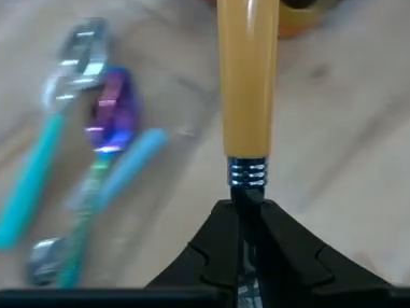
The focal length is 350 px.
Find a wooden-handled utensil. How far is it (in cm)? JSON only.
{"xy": [247, 53], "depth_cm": 8.9}
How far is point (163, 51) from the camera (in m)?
0.307
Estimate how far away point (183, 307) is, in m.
0.035
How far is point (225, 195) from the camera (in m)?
0.291
